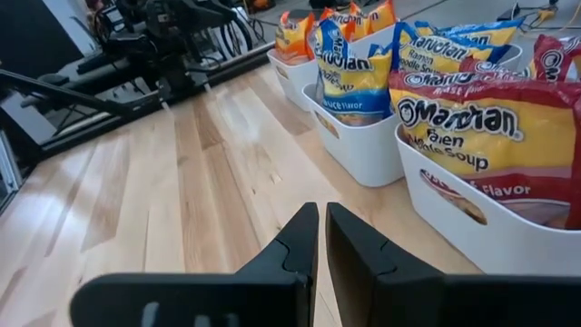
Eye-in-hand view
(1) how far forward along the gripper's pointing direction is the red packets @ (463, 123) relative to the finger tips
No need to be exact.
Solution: Approx. 8 cm
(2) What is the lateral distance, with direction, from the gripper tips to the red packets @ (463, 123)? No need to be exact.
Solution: Right: 9 cm
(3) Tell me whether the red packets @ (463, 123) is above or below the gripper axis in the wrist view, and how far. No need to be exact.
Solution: Up: 2 cm
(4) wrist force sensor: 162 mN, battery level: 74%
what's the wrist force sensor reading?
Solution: 162 mN
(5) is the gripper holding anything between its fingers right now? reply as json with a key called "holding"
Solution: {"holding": false}
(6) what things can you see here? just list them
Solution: ramen packets, white bins, wooden tabletop, black gripper fingers, robot equipment
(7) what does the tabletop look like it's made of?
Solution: light wood planks
